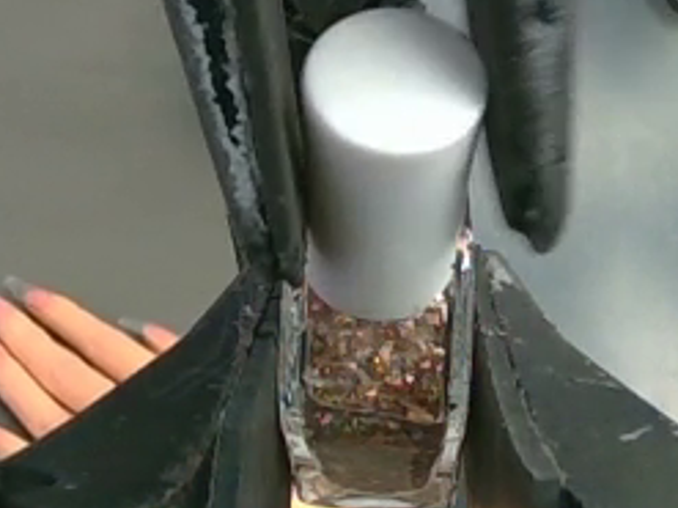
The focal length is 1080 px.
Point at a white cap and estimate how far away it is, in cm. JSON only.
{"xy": [391, 81], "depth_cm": 9.3}
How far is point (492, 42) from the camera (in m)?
0.089
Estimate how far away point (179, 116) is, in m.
0.556
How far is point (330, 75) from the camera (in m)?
0.092
